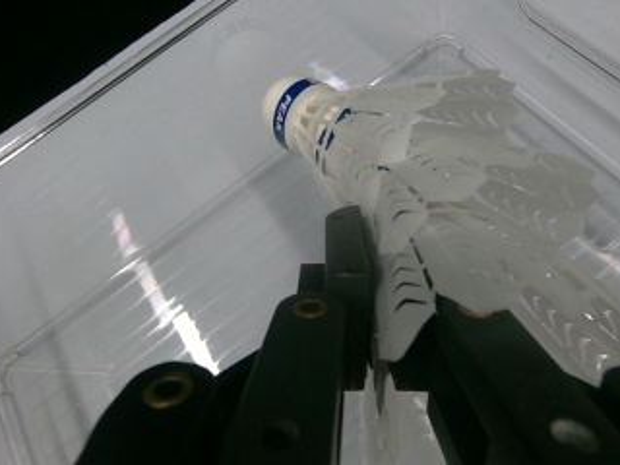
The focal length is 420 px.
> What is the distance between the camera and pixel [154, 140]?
21.7 cm.
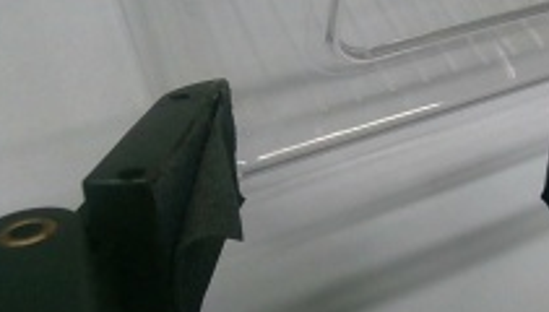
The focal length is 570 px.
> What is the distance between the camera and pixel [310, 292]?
13.2 cm.
